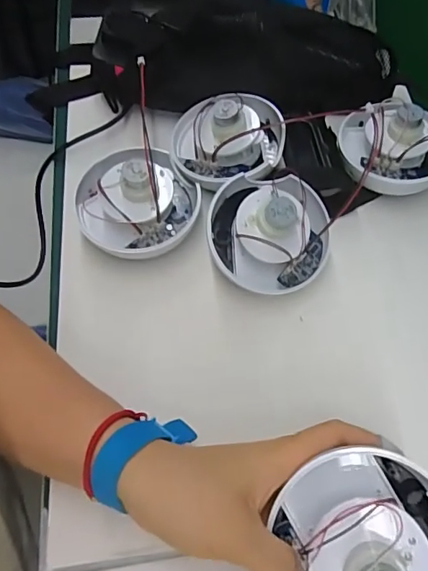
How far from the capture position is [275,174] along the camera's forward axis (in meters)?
0.434

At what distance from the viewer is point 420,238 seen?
435mm

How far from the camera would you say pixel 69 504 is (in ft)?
1.190

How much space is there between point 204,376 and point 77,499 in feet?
0.424

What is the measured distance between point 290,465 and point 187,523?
64 millimetres

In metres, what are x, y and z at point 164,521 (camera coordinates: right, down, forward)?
(-0.025, 0.124, 0.276)

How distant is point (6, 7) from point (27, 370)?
4.594ft

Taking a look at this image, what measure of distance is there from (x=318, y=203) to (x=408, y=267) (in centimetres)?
10.0

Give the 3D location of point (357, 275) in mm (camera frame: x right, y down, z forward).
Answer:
(131, -12, 433)

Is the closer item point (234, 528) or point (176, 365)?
point (234, 528)

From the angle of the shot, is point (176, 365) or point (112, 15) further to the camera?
point (112, 15)

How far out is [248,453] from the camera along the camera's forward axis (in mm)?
292

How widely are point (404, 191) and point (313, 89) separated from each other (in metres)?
0.153

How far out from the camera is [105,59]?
1.569ft

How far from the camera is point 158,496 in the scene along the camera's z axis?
0.905 feet

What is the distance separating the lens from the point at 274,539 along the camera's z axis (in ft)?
0.888

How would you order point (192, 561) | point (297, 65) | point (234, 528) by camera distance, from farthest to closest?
point (297, 65) → point (192, 561) → point (234, 528)

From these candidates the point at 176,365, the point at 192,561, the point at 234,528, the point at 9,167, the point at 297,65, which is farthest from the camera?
the point at 9,167

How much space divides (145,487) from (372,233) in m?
0.294

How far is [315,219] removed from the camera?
0.429m

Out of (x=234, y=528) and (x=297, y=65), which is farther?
(x=297, y=65)

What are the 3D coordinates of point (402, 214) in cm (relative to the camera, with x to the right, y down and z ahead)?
(18.0, -7.0, 44.6)

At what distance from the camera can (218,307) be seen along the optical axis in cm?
43.4
